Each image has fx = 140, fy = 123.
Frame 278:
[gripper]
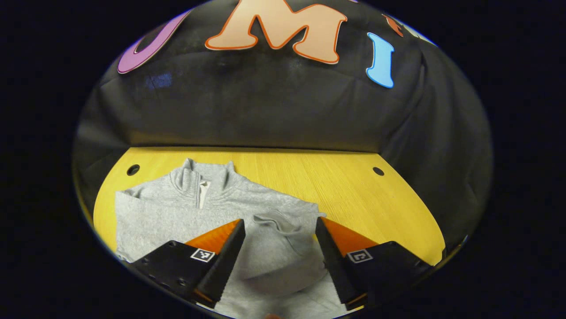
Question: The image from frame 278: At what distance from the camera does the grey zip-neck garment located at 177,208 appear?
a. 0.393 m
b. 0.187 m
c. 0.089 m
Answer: b

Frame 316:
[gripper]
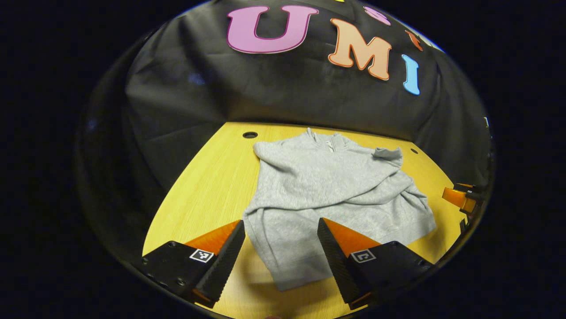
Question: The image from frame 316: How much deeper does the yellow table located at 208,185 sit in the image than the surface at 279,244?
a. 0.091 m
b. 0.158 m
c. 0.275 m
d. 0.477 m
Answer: a

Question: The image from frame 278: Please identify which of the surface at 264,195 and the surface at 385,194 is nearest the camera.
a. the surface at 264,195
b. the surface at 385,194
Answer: a

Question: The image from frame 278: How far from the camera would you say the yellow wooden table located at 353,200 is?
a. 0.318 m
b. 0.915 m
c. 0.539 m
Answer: a

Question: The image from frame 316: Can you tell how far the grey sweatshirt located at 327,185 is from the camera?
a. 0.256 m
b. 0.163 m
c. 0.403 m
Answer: a

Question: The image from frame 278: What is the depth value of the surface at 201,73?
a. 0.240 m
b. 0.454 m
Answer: a

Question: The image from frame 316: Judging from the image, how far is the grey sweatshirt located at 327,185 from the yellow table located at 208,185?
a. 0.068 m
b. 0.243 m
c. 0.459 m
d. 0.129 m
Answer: b

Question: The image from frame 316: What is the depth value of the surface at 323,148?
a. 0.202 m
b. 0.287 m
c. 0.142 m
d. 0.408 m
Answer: d

